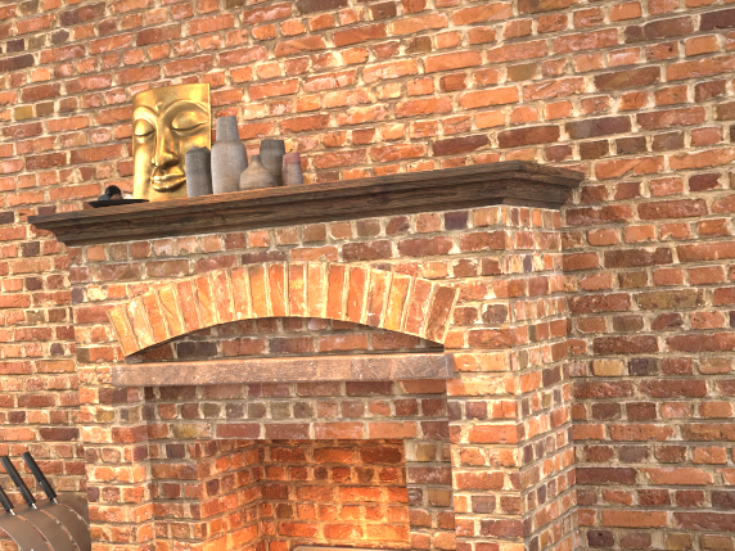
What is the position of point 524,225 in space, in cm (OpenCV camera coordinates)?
(52, -16, 375)

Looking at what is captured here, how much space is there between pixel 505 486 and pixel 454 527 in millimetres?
305

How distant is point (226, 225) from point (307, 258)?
0.34 m

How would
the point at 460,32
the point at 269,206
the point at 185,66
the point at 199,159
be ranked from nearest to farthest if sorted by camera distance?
the point at 269,206, the point at 460,32, the point at 199,159, the point at 185,66

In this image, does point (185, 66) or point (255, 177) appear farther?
point (185, 66)

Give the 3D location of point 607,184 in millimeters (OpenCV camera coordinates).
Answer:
(840, -319, 3978)

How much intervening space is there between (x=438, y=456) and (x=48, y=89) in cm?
259

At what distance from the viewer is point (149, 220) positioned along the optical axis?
4203 mm

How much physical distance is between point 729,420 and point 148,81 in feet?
9.08

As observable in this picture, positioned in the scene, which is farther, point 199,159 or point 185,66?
point 185,66

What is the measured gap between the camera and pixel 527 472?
364 cm

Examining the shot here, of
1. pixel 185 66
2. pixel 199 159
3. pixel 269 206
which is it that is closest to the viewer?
pixel 269 206

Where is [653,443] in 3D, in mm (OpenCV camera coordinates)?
(999, 587, 3914)

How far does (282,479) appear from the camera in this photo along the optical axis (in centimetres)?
462

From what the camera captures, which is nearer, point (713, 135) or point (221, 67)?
point (713, 135)

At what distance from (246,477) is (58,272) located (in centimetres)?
137

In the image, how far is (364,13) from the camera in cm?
443

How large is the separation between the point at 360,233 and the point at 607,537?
1.40 meters

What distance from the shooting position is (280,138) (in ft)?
15.2

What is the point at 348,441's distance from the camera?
4464 mm

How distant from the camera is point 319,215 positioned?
12.7 ft

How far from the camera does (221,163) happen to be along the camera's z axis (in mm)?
4453

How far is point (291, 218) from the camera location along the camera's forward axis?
12.9ft
